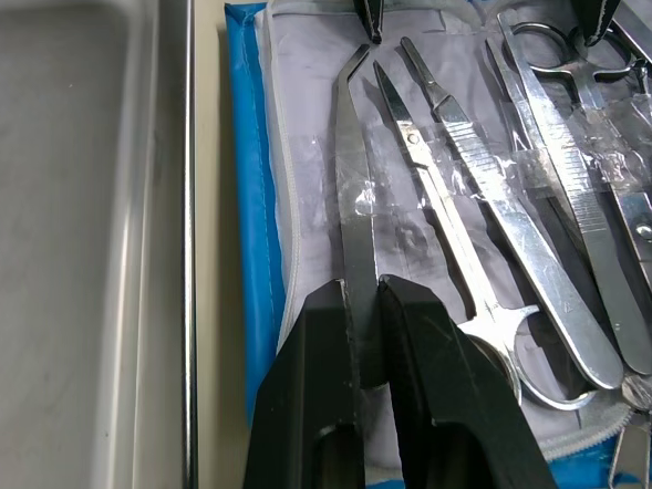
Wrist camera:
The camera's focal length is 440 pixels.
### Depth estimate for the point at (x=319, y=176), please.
12.7 cm

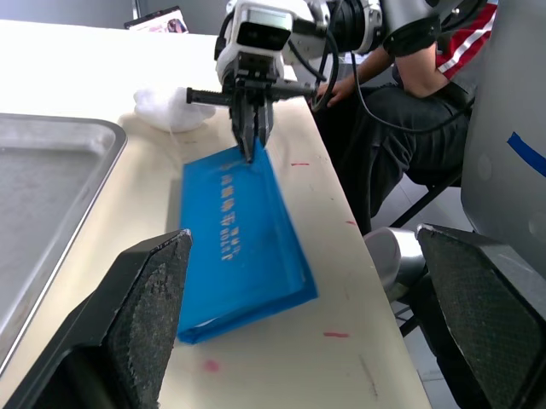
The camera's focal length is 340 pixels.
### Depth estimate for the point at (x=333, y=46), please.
31.7 cm

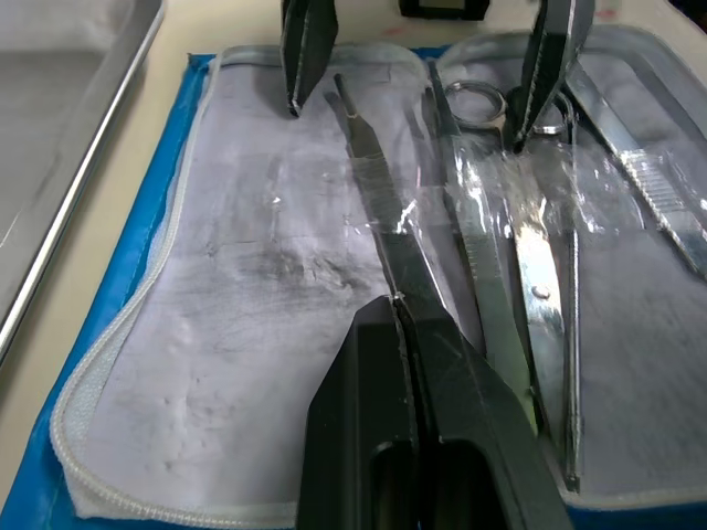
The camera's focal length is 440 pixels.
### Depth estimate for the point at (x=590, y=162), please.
12.9 cm

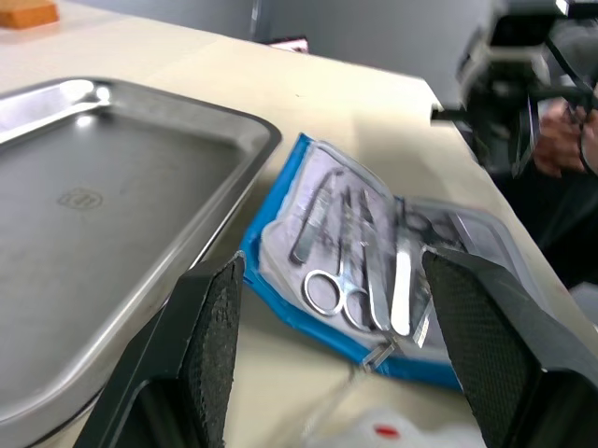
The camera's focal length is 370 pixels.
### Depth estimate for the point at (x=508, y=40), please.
26.3 cm

